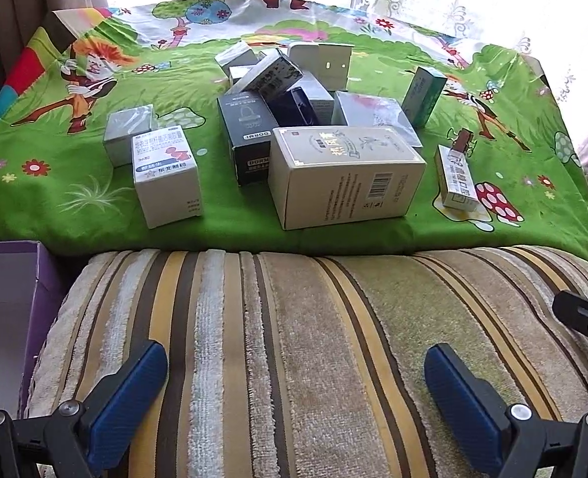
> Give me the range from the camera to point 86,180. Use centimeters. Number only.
22.8
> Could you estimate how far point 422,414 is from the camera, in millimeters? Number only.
85
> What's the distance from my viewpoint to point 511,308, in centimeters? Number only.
13.3
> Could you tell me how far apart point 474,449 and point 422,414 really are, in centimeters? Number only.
2.6
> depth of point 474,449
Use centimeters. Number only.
5.9
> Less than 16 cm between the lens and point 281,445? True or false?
true
